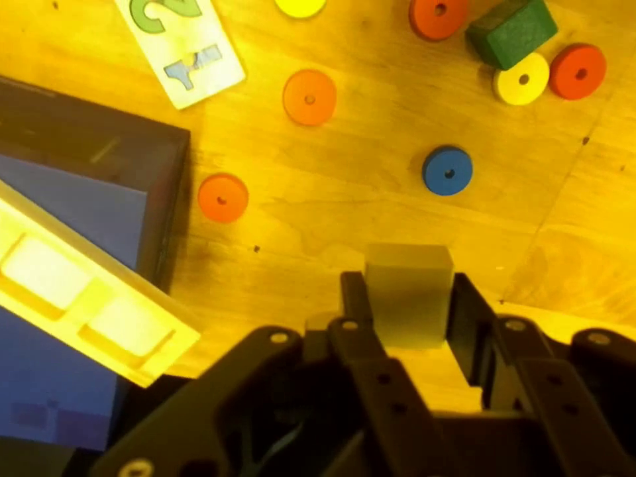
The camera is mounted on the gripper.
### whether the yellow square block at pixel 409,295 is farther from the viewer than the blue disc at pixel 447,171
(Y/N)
N

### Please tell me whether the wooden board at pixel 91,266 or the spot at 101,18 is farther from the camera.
the spot at 101,18

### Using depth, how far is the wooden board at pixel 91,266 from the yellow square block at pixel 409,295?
16.7 cm or so.

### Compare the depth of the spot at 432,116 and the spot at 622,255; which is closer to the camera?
It looks like the spot at 432,116 is nearer.

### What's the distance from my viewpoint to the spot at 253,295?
Approximately 41.9 cm.

